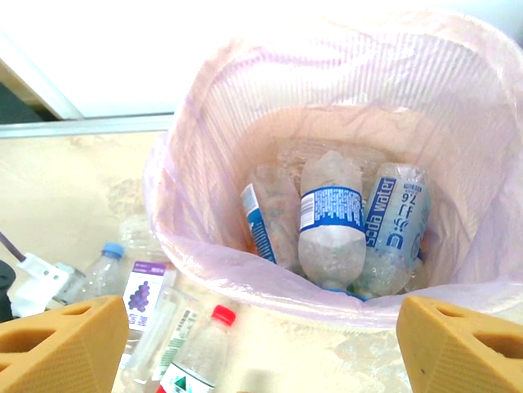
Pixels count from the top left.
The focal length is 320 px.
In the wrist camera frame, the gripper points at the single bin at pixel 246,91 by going up.
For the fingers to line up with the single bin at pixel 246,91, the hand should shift 0.7 inches left.
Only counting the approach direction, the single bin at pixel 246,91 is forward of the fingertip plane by 10.5 inches.
